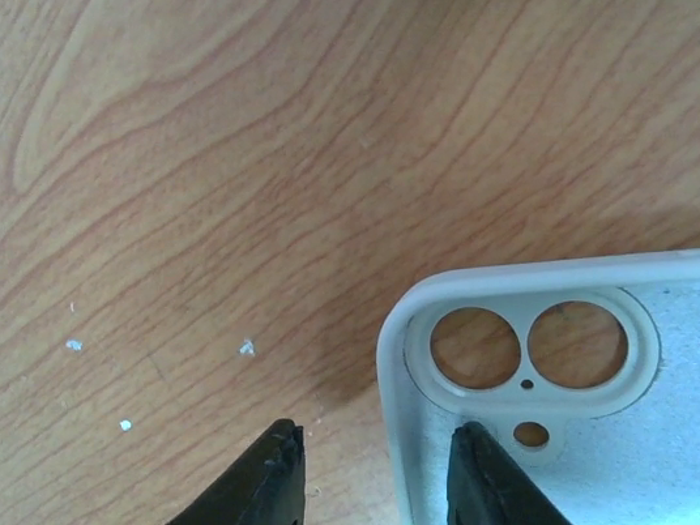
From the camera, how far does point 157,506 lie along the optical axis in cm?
12.8

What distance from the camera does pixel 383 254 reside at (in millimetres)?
96

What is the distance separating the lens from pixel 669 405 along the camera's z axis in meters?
0.082

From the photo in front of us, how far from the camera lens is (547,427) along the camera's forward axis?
3.49 inches

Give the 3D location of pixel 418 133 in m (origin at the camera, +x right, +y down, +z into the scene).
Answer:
(0.012, -0.023, 0.090)

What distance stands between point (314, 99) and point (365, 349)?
0.049 metres

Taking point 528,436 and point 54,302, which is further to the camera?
point 54,302

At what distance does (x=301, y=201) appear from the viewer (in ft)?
0.327

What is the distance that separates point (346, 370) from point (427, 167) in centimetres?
4.3

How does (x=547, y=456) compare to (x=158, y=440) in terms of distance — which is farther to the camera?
(x=158, y=440)

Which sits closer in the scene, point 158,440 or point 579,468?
point 579,468

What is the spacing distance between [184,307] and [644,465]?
9.5 centimetres

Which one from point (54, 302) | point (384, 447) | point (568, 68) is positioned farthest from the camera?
point (54, 302)

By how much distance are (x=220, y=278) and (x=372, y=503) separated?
58mm

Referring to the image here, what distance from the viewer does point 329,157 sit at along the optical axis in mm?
96

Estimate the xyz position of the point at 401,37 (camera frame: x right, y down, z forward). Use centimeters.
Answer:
(0.9, -3.9, 8.7)

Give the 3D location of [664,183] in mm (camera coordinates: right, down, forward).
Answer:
(50, -13, 78)

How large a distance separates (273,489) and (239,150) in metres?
0.062

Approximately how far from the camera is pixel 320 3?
9.1cm

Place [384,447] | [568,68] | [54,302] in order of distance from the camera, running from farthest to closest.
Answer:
[54,302] → [384,447] → [568,68]

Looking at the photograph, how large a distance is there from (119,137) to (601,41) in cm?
9.4

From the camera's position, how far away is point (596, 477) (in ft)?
0.294

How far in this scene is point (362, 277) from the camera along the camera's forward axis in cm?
9.8
